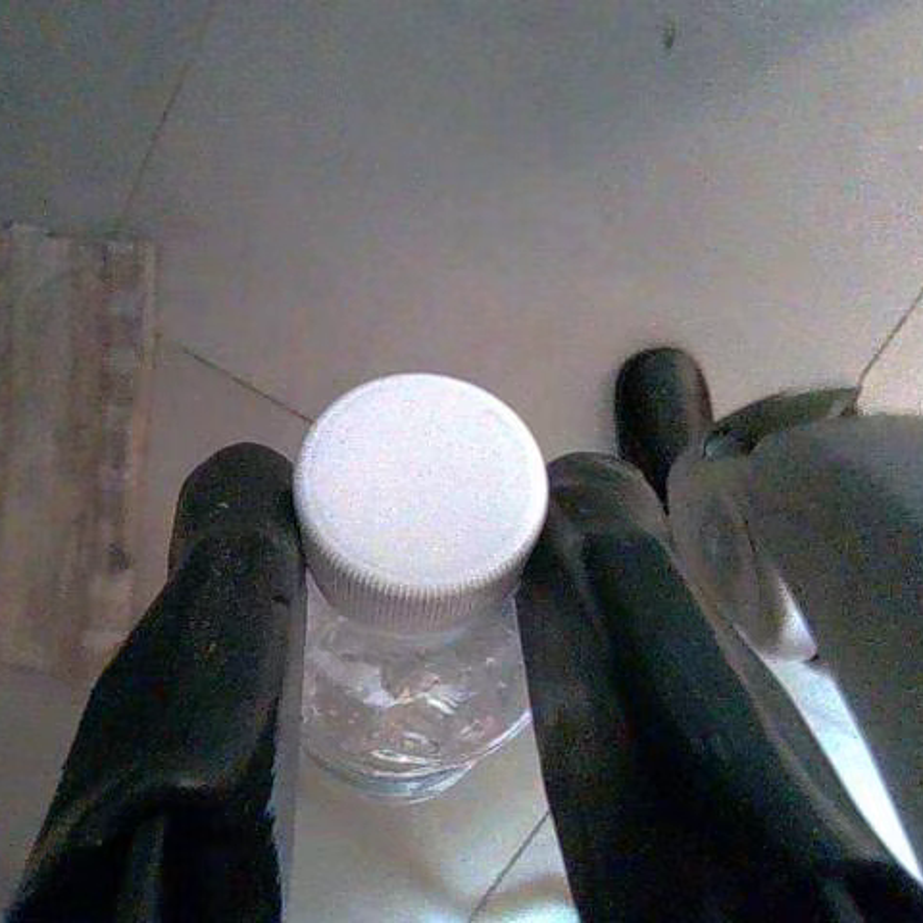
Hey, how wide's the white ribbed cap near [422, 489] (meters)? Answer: 0.027
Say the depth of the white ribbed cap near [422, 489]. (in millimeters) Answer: 85
